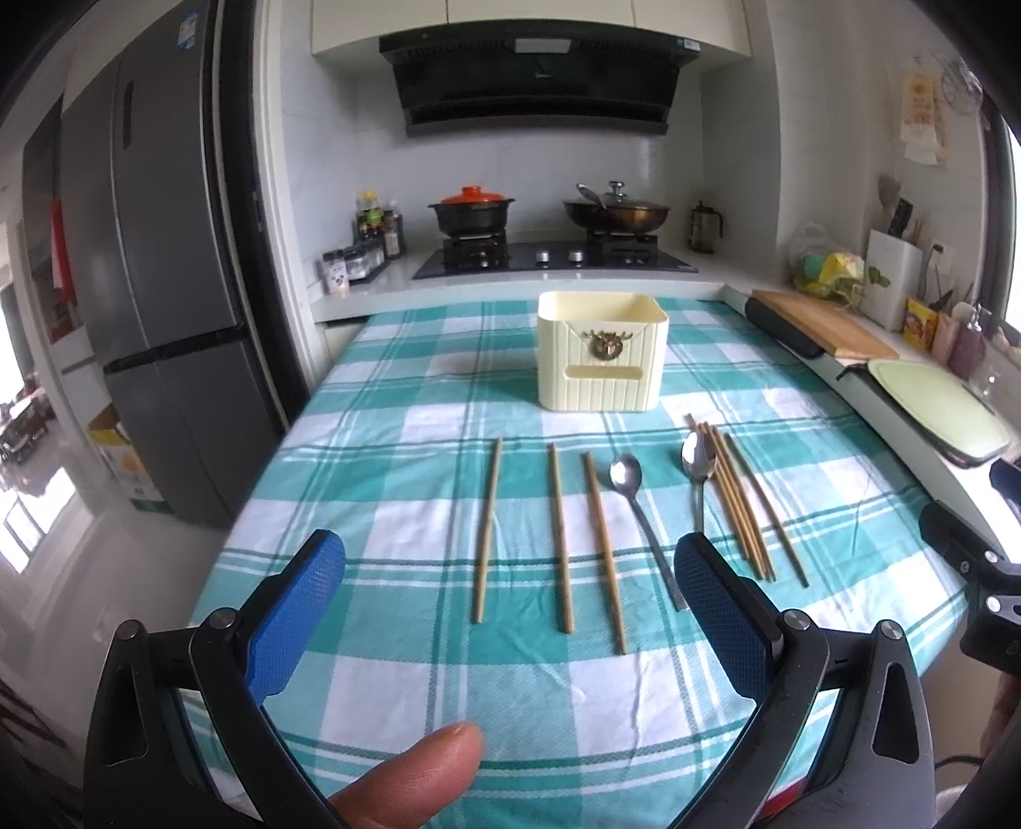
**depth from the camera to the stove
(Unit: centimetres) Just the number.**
102.8

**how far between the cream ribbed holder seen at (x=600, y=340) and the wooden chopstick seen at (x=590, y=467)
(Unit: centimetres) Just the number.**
15.0

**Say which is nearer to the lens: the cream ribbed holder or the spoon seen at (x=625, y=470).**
spoon

